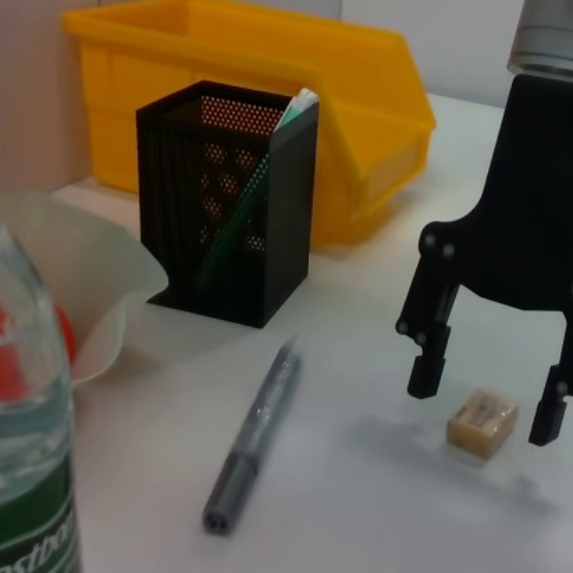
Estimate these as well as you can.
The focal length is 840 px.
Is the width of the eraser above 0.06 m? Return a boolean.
false
